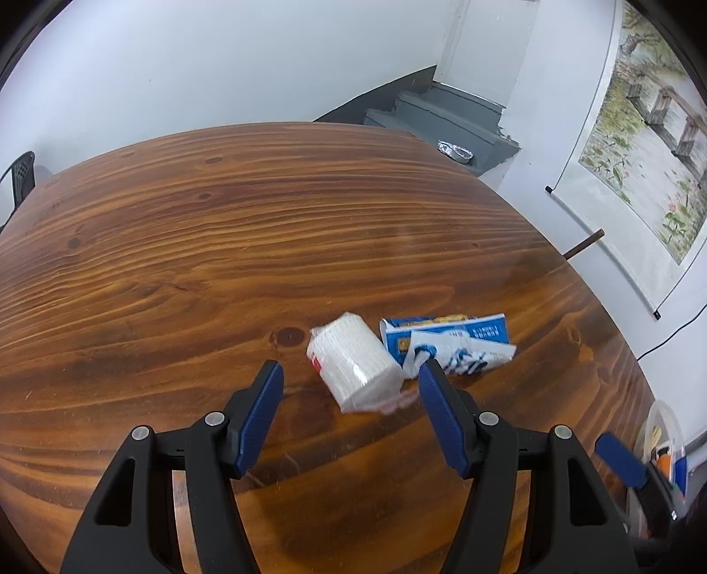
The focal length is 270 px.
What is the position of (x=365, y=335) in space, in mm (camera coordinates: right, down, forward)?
(8, 20, 134)

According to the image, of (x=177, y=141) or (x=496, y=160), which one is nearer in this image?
(x=177, y=141)

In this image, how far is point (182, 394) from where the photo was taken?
12.6cm

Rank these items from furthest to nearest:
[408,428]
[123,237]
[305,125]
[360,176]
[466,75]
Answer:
[466,75], [305,125], [360,176], [123,237], [408,428]

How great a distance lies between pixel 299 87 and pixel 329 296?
1.643 meters

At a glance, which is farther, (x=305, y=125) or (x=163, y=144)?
(x=305, y=125)

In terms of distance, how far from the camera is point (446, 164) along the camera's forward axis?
47.2 cm

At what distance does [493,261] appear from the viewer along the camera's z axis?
0.271 m

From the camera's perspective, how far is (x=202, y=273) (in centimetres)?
18.5

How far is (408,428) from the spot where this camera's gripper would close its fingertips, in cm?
5.5

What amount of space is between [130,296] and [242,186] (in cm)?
17.8

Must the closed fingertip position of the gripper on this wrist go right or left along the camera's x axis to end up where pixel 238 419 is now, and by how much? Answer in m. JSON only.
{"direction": "left", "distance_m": 0.034}

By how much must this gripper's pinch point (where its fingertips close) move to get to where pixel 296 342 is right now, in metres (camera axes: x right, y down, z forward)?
(-0.033, -0.005, 0.035)

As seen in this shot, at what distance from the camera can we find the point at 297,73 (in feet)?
3.828

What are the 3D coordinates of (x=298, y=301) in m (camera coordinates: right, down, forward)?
(-0.035, 0.005, 0.187)

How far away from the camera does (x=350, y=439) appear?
13.1 centimetres

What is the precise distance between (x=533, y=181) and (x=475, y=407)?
1404 millimetres

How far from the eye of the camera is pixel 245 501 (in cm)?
9.8

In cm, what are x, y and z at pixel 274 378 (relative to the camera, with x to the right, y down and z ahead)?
(-3.0, 3.3, 10.2)

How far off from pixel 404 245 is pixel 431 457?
186 mm

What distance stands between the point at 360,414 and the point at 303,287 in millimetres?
99

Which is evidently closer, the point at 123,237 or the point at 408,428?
the point at 408,428

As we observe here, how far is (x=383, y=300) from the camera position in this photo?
20.2 centimetres

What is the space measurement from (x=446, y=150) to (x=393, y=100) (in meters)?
0.795

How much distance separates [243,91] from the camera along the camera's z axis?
1130 millimetres

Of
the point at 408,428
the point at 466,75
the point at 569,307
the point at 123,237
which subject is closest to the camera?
the point at 408,428

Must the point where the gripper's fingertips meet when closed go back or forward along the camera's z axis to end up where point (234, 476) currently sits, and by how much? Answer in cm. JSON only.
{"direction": "back", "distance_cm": 7.2}
